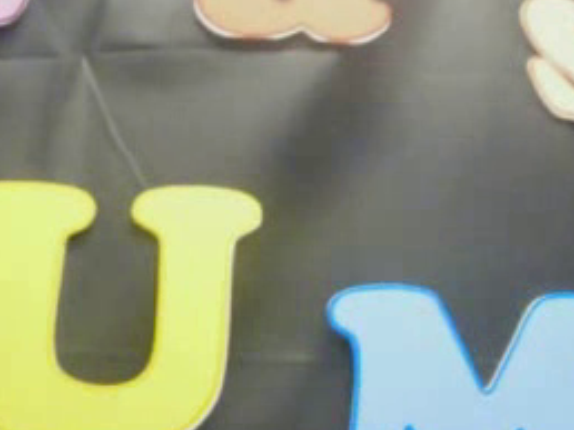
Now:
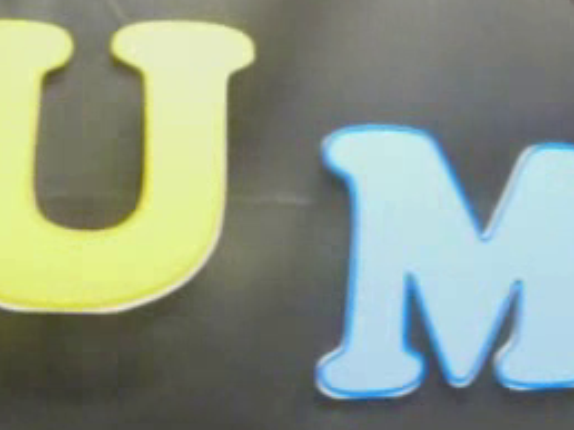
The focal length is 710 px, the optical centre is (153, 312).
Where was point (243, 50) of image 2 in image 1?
[252, 215]
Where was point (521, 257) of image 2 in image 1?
[524, 408]
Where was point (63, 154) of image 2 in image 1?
[83, 313]
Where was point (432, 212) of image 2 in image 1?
[434, 368]
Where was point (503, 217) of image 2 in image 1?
[506, 370]
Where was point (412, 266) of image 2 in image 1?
[412, 419]
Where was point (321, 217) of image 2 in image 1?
[325, 373]
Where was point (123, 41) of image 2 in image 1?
[141, 206]
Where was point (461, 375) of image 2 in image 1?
out of view
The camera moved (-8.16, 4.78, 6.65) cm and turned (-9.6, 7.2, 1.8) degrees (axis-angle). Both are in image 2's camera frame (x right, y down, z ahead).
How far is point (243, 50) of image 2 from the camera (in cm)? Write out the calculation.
In image 1: (252, 215)
Lens distortion: too large to triangulate
Depth by eye ≈ 69.5 cm
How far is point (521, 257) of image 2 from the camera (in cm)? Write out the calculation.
In image 1: (524, 408)
Lens distortion: too large to triangulate
Depth by eye ≈ 71.8 cm
